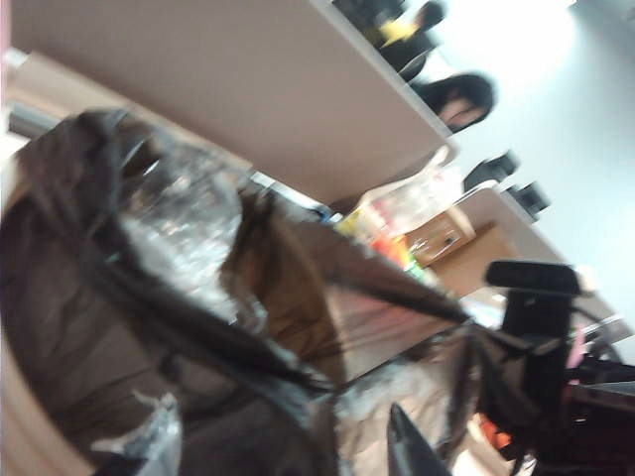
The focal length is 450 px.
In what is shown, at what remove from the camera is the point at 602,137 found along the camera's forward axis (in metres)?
4.711

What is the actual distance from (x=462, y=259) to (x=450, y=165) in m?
0.412

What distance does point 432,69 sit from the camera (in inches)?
83.70

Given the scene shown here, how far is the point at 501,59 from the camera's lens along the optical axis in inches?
217.72

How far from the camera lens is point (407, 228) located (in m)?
1.044

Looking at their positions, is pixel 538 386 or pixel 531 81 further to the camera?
pixel 531 81

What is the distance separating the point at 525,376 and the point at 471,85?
189.7cm

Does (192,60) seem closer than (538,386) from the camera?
No

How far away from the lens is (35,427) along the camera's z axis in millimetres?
164

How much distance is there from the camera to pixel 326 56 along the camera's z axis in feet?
2.392

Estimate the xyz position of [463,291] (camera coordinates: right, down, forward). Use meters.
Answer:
(0.446, 0.168, 1.459)

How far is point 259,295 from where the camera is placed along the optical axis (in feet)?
1.180

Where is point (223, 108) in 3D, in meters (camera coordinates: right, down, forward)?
(-0.174, -0.223, 0.768)

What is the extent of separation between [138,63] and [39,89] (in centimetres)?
13.6

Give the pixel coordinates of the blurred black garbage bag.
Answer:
(149, 327)

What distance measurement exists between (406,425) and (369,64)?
75.2cm

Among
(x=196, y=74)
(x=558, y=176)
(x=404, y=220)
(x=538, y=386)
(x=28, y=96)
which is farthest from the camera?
(x=558, y=176)

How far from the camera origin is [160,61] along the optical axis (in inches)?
26.22
